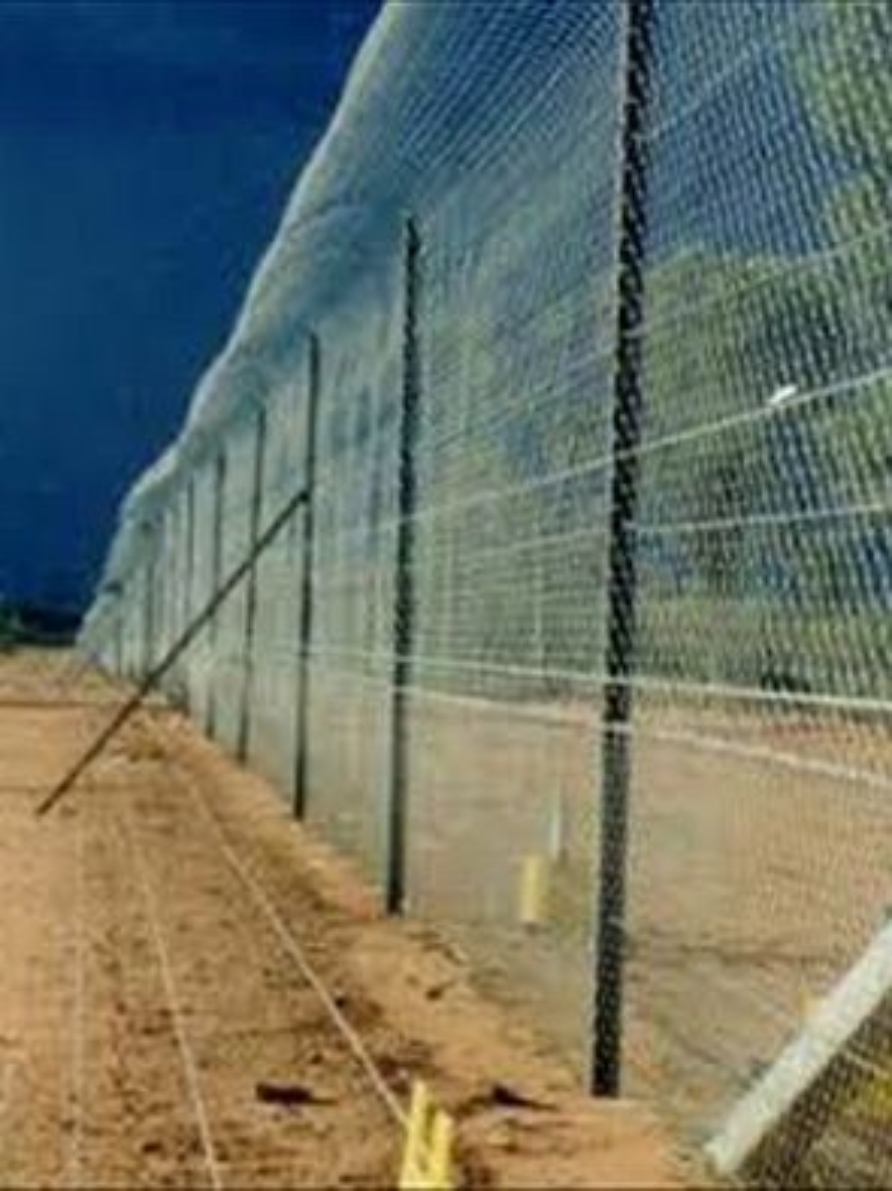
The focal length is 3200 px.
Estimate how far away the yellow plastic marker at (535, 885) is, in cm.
753.1
